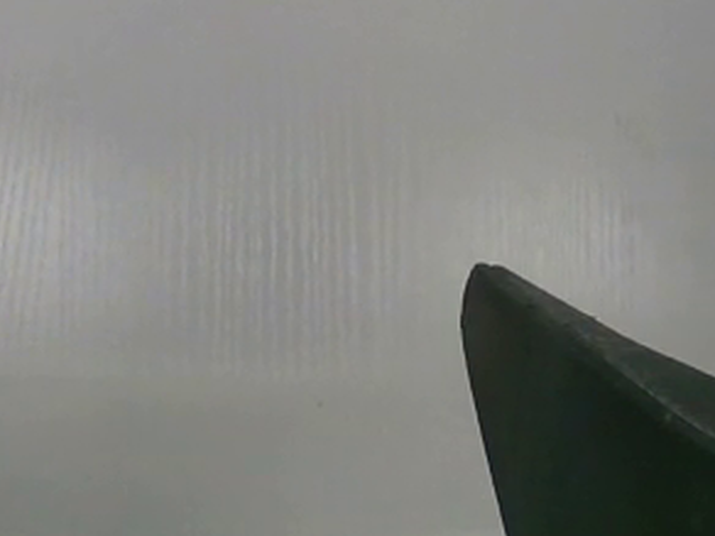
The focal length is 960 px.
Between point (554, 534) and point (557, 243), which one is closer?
point (554, 534)

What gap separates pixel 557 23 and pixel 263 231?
0.462 ft

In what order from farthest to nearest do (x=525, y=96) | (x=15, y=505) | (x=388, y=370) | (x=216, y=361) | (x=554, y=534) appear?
(x=525, y=96)
(x=388, y=370)
(x=216, y=361)
(x=15, y=505)
(x=554, y=534)

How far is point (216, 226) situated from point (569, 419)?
8.26 inches

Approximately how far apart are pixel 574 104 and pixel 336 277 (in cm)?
11.5

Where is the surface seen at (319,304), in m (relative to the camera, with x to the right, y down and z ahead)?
(-0.013, 0.011, 0.319)

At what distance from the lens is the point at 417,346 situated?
33.3 centimetres

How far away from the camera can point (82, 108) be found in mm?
290

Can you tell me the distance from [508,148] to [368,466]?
121 millimetres

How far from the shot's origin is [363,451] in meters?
0.322

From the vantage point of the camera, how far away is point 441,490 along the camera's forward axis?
0.333 m

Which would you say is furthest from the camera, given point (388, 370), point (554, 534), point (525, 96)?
point (525, 96)

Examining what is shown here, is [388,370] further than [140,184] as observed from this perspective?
Yes

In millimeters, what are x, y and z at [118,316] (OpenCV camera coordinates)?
(-74, 15, 292)

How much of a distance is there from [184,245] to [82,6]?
8.3 centimetres

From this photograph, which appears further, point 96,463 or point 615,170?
point 615,170

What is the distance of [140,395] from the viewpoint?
29.3 centimetres

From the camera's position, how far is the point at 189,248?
30.2 centimetres

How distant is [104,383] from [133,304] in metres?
0.025

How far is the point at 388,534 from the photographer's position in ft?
1.063

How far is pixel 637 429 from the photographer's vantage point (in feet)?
0.304

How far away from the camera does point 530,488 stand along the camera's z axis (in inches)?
4.89

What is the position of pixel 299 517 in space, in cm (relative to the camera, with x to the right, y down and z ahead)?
(-1.9, 7.8, 31.2)
